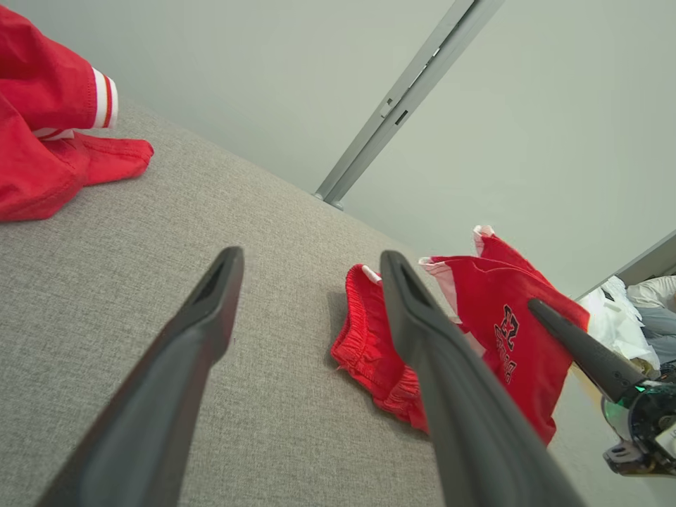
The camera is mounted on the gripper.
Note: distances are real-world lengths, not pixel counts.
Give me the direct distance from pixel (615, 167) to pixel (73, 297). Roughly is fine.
That's roughly 1.06 metres.
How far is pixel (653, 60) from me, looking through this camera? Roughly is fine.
0.69 metres, roughly.
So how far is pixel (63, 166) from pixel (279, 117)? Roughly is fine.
0.49 metres or so.
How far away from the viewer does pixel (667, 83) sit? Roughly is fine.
Maybe 0.73 metres.
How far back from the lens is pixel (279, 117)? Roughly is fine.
0.63 metres.
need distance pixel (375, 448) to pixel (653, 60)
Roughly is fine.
~0.91 metres
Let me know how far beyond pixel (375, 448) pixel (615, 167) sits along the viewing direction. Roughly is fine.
About 0.61 metres further away.
